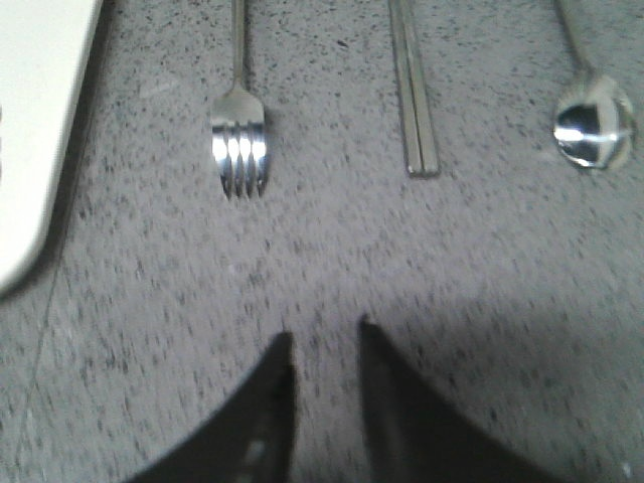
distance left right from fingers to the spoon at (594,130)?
Probably 124 mm to the right.
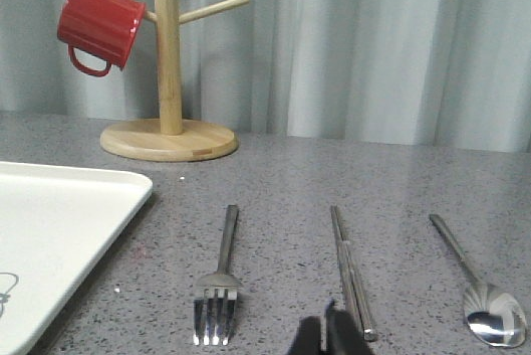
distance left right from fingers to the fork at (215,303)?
Probably 62 mm to the left.
